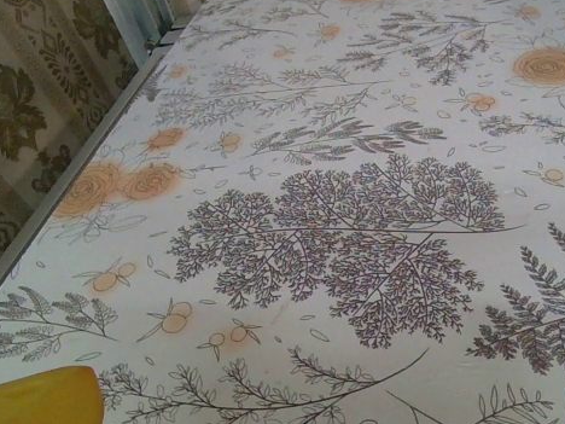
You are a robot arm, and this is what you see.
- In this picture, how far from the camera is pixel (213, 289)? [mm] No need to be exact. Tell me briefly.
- The depth is 211 millimeters.
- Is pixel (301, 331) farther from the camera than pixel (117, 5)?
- no
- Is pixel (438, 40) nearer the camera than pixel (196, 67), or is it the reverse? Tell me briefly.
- I'd say pixel (438, 40).
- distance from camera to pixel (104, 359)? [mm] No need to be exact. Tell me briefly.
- Roughly 200 millimeters from the viewpoint.
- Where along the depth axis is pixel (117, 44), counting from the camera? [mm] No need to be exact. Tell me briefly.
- 458 millimeters or so.
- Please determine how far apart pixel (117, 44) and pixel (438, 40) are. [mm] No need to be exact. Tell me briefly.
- Best guess: 303 millimeters.
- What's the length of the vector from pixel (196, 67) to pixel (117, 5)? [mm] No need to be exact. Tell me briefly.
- Close to 148 millimeters.
